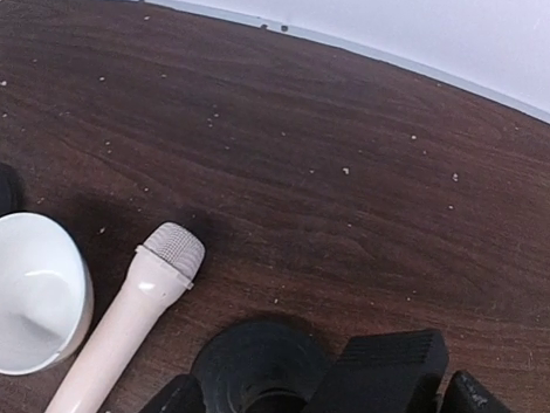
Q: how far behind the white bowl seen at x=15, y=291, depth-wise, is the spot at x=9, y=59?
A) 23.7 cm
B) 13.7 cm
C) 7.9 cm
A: B
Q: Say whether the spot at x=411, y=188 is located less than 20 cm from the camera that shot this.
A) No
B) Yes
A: A
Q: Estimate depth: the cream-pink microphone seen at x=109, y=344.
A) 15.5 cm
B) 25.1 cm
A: B
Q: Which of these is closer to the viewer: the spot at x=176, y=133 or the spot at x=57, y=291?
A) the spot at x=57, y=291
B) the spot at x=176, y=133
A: A
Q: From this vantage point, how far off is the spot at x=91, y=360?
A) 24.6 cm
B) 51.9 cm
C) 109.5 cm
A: A
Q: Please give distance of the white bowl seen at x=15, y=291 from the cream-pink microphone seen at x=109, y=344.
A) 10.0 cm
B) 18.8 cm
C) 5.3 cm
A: A
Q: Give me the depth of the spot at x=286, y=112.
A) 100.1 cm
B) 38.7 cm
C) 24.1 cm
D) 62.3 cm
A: B
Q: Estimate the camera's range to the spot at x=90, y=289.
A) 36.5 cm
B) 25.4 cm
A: B
